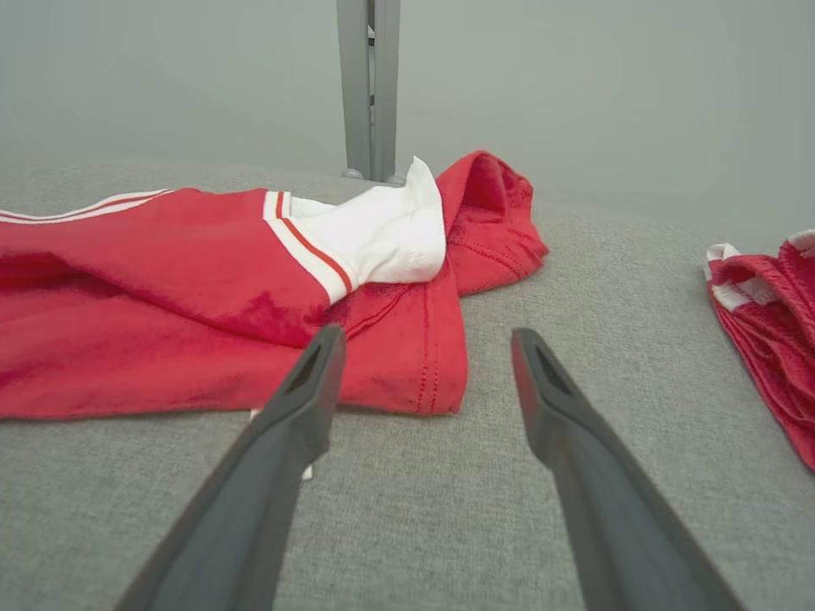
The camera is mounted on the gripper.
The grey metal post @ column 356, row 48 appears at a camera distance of 54.7 cm.
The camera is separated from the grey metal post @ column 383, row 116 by 59.9 cm.
